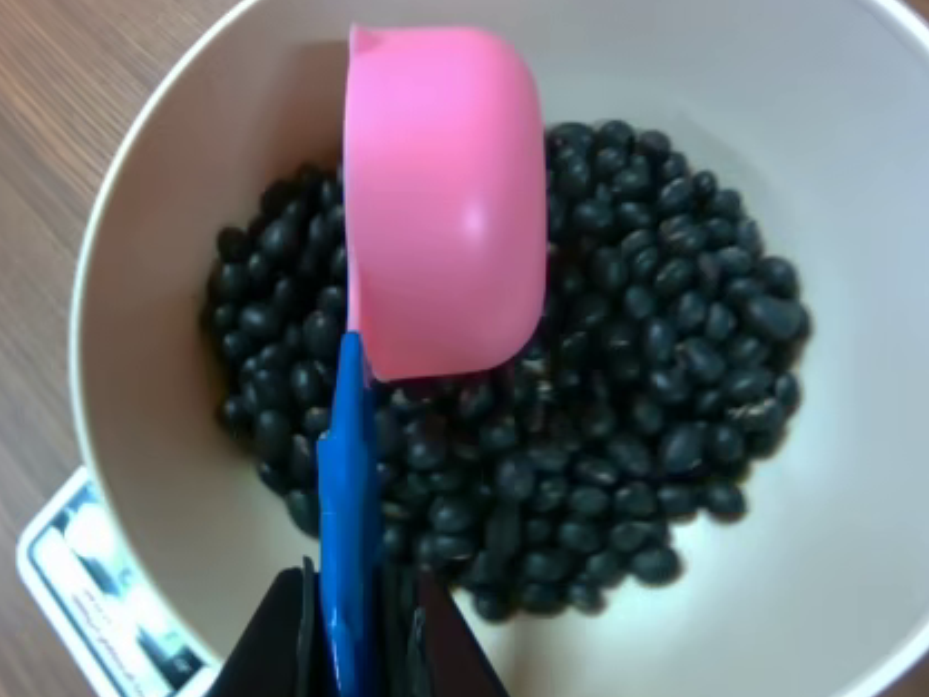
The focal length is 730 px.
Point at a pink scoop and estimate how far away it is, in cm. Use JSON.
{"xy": [444, 143], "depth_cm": 12.4}
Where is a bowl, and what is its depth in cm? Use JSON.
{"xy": [736, 43], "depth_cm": 14.7}
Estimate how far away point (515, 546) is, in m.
0.16
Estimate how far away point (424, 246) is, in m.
0.12
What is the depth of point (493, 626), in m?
0.16
